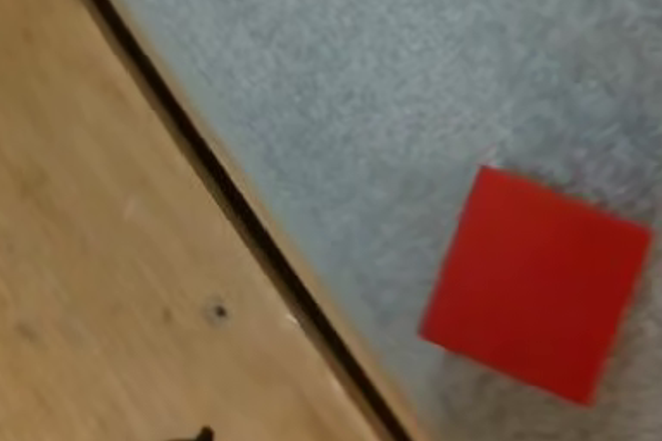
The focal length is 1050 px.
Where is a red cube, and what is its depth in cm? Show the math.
Location: (537, 283)
Edges: (500, 371), (571, 196)
Apparent size = √((571 − 500)² + (371 − 196)²) = 189 px
True size ≈ 4.0 cm
Depth = focal length × true size ÷ apparent size = 1050 × 4.0 ÷ 189 = 22.2 cm
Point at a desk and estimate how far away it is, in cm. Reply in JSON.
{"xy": [47, 212], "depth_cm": 28.3}
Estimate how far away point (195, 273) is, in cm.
27.6
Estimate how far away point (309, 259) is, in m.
0.272
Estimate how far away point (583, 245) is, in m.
0.219
